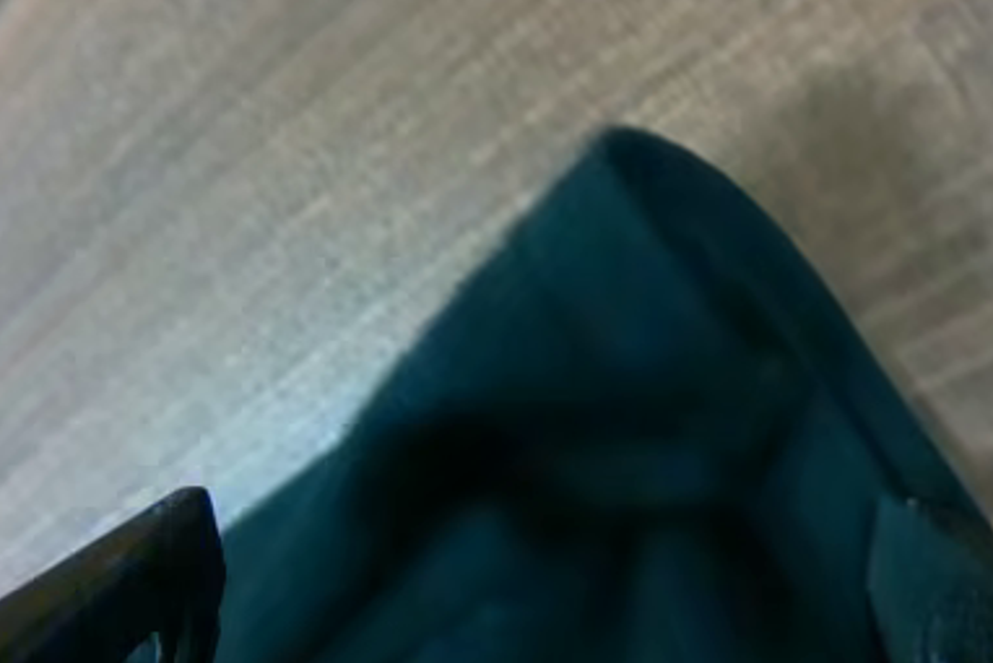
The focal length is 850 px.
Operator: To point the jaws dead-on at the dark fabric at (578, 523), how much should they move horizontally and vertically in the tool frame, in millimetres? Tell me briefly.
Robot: Move 2 mm to the right and 21 mm down.
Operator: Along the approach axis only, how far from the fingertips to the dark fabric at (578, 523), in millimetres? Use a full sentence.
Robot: The dark fabric at (578, 523) lies ahead of the gripper tips, along the gripper axis, by 23 mm.
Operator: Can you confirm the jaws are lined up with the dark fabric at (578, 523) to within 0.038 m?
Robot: yes
